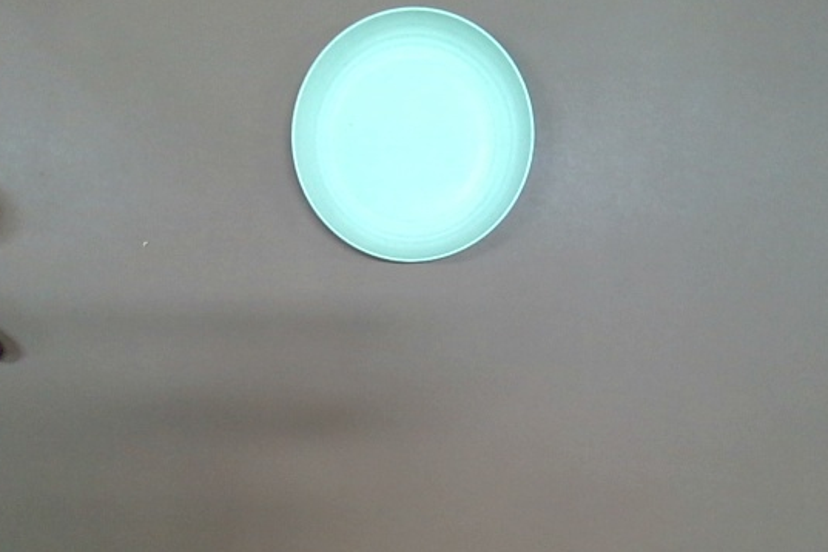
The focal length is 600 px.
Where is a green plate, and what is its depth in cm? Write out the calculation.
Pixel: (412, 133)
Opposite edges: (292, 135), (534, 135)
Span in the image = 534 - 292 = 242 px
Actual span ≈ 22.6 cm
Distance from the camera = focal length · actual span / span in the image = 600 · 22.6 / 242 = 56.0 cm
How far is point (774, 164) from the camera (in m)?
0.56
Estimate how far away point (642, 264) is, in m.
0.59
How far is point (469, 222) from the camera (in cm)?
57.7
